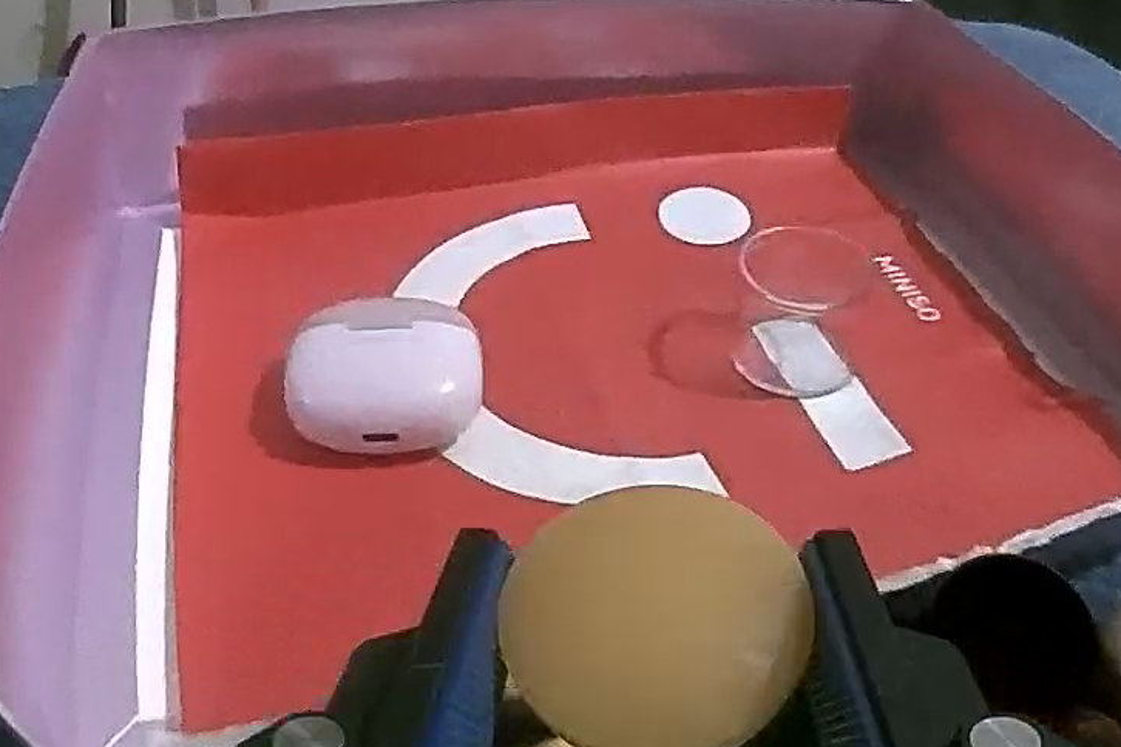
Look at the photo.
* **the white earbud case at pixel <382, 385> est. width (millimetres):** 52
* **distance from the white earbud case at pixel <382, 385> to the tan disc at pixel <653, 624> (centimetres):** 13.8
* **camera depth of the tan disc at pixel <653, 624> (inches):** 4.3
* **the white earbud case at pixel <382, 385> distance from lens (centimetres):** 22.8
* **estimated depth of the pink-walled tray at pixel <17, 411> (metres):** 0.179
